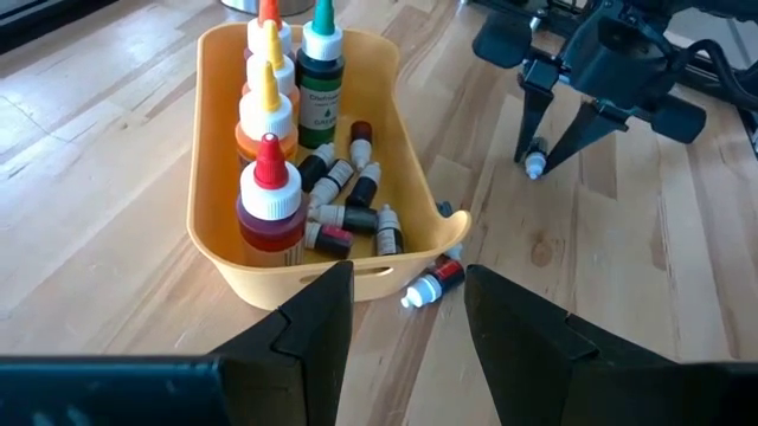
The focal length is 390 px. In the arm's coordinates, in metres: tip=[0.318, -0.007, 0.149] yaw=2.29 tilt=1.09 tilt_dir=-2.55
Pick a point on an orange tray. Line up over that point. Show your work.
Orange tray: pixel (213, 141)
Going straight down, the gripper lands at: (340, 416)
Gap right in the picture ≈ -0.096 m
Gap up in the picture ≈ 0.125 m
Picture right, in the arm's axes = (cos(yaw), sin(yaw)) = (cos(2.29), sin(2.29)) = (-0.659, 0.752)
Picture up, in the arm's axes = (-sin(yaw), cos(yaw)) = (-0.752, -0.659)
Move = gap right × picture right + gap up × picture up = -0.096 × (-0.659, 0.752) + 0.125 × (-0.752, -0.659) = (-0.031, -0.155) m
Goal = tip + move = (0.318, -0.007) + (-0.031, -0.155) = (0.287, -0.162) m
Distance to move = √((-0.031)² + (-0.155)²) = 0.158 m
Lined up before the move (within 0.02 m)? 0.158 ≥ 0.02, so no
